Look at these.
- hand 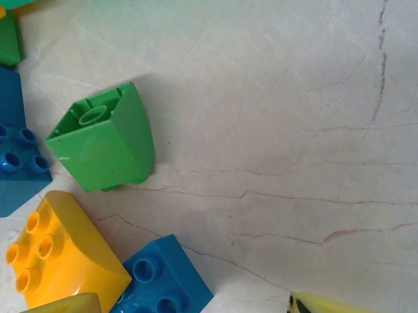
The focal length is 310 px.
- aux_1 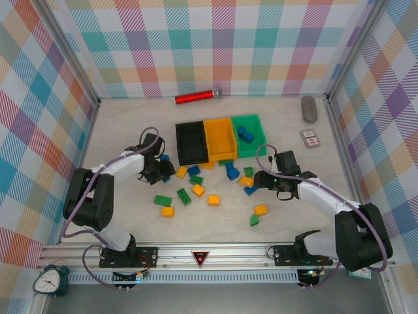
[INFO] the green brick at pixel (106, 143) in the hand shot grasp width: 4cm
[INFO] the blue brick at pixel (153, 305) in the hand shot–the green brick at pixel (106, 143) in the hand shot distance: 6cm
